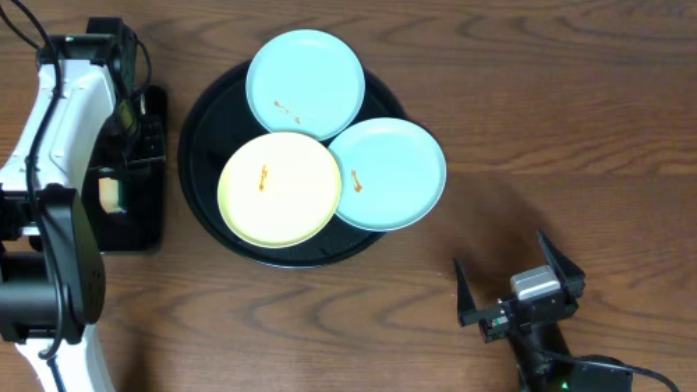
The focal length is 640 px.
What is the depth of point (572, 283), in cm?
69.7
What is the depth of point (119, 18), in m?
0.730
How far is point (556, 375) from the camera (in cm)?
62.8
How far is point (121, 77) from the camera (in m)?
0.656
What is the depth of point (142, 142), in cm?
79.5
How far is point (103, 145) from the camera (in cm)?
76.8
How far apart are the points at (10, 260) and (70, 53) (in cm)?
22.2
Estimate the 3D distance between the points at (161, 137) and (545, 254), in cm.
48.6
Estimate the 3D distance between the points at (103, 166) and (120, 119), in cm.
9.4
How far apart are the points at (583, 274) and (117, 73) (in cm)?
53.6
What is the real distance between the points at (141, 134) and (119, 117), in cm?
6.7
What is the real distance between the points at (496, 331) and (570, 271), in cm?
10.4
